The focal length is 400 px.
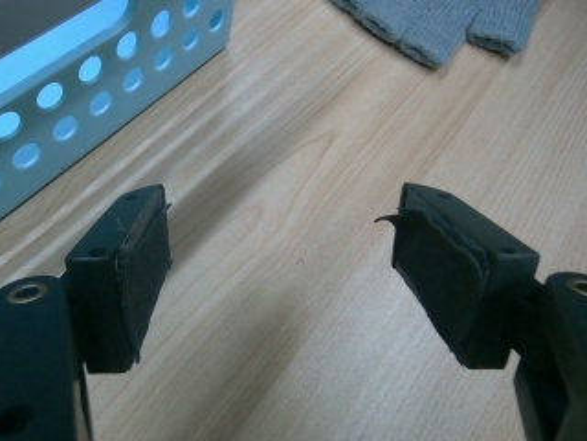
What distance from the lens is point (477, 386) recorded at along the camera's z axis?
0.465ft

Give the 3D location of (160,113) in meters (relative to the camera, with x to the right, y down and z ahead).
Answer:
(-0.055, -0.045, 0.161)

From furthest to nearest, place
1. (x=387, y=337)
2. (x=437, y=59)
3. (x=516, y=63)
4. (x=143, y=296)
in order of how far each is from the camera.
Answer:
(x=516, y=63) → (x=437, y=59) → (x=387, y=337) → (x=143, y=296)

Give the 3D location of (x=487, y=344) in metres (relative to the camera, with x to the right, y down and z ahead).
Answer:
(0.037, 0.024, 0.080)

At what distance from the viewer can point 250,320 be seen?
0.13m

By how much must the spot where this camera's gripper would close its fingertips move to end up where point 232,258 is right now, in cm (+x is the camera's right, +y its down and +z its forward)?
(-1.7, 1.8, 3.4)

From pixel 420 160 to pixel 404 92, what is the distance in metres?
0.04

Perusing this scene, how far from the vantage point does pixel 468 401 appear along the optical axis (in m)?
0.14

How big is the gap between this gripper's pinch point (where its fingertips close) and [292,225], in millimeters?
46

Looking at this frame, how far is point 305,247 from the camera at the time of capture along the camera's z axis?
0.492 ft

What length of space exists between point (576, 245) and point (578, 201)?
23 mm

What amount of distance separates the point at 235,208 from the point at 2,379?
4.14 inches

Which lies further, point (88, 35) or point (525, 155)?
point (525, 155)

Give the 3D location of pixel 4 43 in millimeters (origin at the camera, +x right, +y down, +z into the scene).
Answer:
(-60, -37, 77)

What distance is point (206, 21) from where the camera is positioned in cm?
15.2

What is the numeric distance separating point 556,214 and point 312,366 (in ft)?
0.42

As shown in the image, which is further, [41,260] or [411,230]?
[41,260]

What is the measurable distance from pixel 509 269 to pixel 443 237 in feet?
0.05

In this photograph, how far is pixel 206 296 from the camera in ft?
0.44

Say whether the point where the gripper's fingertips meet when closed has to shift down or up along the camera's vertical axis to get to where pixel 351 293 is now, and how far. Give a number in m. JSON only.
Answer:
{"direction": "down", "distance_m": 0.031}

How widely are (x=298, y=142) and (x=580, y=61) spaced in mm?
174

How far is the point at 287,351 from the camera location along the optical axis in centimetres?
13.3

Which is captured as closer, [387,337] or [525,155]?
[387,337]

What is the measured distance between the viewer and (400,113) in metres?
0.19

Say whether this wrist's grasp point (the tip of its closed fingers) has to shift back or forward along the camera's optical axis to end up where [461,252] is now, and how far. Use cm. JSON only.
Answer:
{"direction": "back", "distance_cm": 2.7}

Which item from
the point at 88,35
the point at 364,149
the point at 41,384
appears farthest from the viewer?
the point at 364,149

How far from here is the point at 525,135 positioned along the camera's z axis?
198 millimetres
